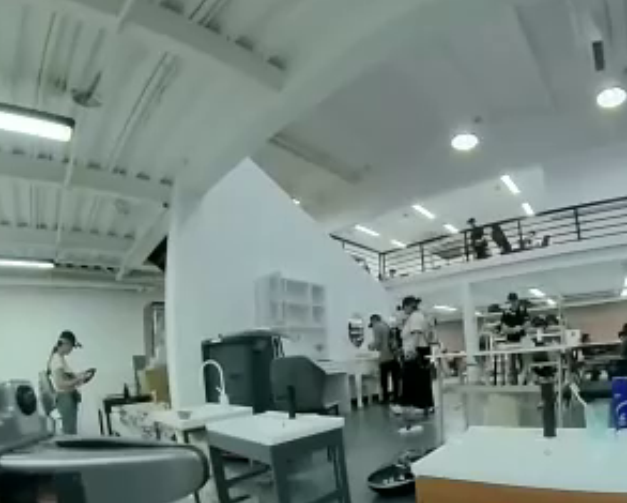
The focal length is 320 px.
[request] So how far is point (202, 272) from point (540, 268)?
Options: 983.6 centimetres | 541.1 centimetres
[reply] 541.1 centimetres
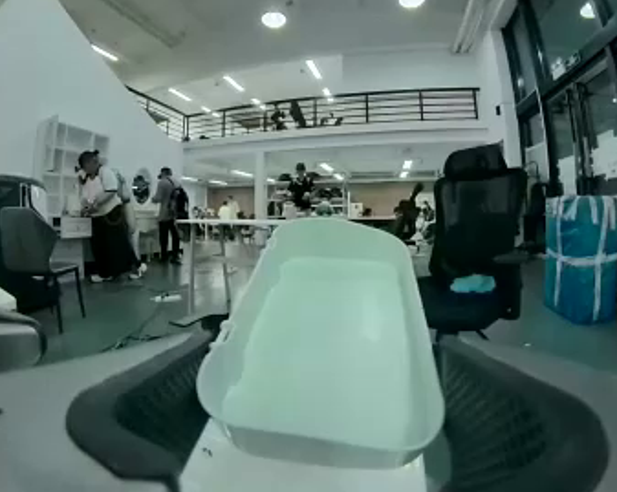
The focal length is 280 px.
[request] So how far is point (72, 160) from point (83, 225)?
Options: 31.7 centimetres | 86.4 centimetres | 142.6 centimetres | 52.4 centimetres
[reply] 86.4 centimetres
